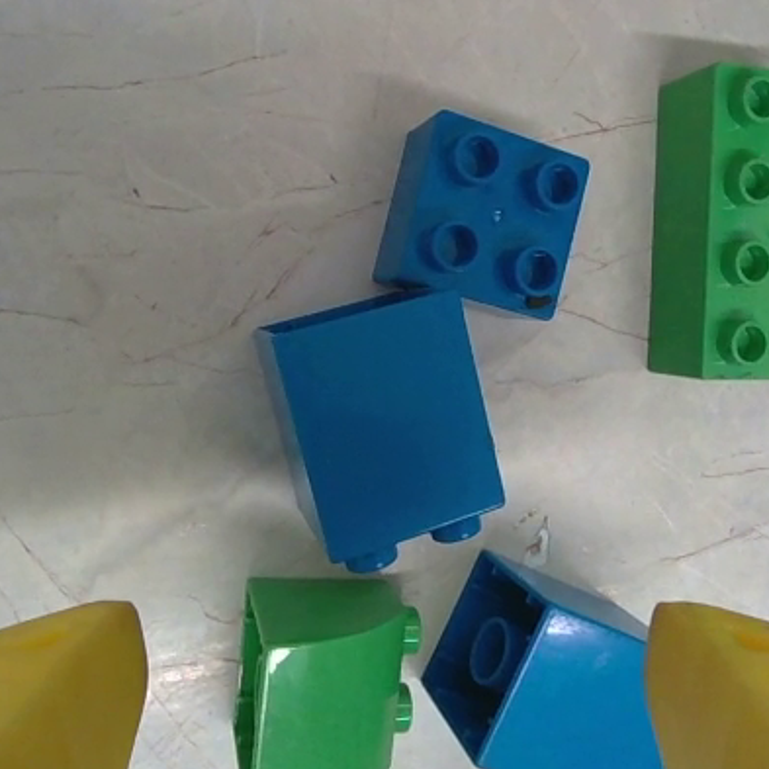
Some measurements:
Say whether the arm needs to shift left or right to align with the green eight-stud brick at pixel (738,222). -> In the photo, the green eight-stud brick at pixel (738,222) is found to the right of the gripper.
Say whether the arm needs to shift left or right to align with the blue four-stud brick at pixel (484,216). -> In the photo, the blue four-stud brick at pixel (484,216) is found to the right of the gripper.
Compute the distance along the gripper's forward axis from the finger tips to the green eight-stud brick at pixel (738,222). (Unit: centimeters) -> The along-axis distance from the fingertips to the green eight-stud brick at pixel (738,222) works out to 8.3 cm.
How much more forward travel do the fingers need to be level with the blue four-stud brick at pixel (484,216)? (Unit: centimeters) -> Depth-wise, along the approach, the blue four-stud brick at pixel (484,216) lies in front of the fingers by 6.9 cm.
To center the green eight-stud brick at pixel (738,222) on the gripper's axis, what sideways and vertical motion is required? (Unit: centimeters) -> Aligning the claw with the green eight-stud brick at pixel (738,222) in gripper coordinates takes 7.0 cm right and 2.8 cm up.
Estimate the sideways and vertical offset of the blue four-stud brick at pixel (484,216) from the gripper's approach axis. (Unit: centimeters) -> The alignment correction needed for the blue four-stud brick at pixel (484,216) in the gripper's own frame is 1.7 cm right and 3.4 cm up.
